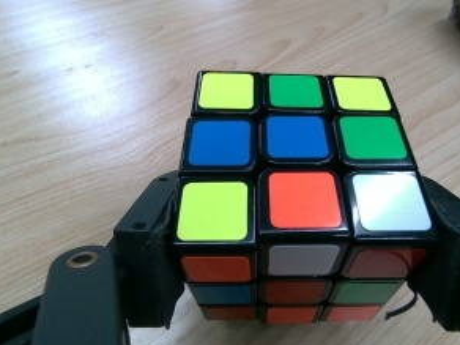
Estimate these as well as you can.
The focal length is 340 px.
The camera is separated from the colour-tiled puzzle cube by 2.7 inches.
A grasp on the colour-tiled puzzle cube requires a jaw opening of about 2.1 inches.
